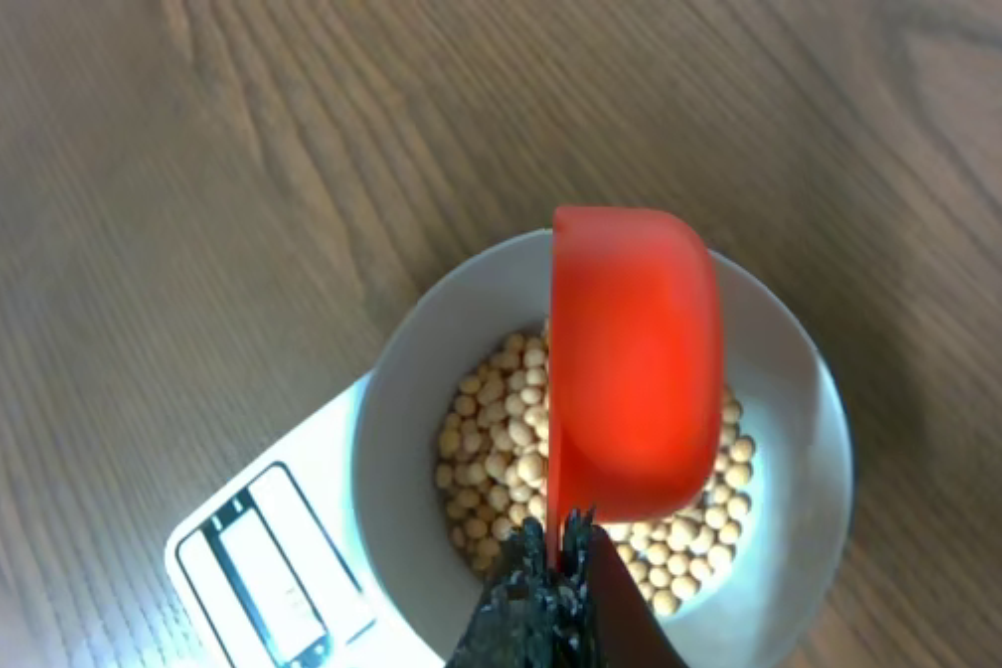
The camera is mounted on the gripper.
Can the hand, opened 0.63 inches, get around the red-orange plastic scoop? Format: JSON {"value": false}
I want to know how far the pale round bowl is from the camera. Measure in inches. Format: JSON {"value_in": 6.2}
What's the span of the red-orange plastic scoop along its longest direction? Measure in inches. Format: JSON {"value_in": 2.2}
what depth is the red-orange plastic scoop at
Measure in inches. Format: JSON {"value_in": 4.2}
